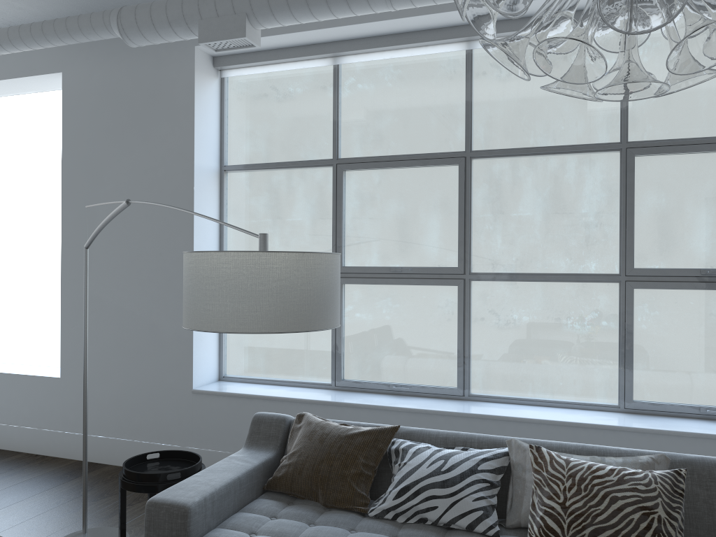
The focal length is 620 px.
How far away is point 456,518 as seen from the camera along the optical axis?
2421 mm

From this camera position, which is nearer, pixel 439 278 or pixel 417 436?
pixel 417 436

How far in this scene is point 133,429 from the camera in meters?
4.40

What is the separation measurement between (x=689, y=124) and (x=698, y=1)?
909 inches

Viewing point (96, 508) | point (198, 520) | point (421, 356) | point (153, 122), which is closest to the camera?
point (198, 520)

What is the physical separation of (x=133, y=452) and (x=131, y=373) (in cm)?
56

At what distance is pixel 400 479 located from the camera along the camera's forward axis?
2.58m

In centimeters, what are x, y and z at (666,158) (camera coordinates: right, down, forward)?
(1045, -373, 2100)

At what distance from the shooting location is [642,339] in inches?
812

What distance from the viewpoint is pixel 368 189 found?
18488mm

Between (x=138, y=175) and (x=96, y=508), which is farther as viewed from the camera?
(x=138, y=175)

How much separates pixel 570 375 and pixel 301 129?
11478mm

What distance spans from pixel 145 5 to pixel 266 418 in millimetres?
2403

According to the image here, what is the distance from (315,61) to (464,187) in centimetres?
136

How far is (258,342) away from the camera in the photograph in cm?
1557

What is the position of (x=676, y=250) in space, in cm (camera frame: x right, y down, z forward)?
(1059, -59, 2062)

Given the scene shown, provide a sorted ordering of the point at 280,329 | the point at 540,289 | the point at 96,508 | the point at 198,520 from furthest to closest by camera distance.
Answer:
the point at 540,289 → the point at 96,508 → the point at 198,520 → the point at 280,329

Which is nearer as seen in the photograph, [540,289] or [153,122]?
[153,122]

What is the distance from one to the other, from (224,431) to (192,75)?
241 cm

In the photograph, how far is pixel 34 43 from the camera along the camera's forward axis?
3877 mm

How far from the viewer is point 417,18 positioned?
373 centimetres

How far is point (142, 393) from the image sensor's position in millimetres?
4373

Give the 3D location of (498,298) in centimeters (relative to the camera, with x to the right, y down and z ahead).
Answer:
(448, 97, 1980)
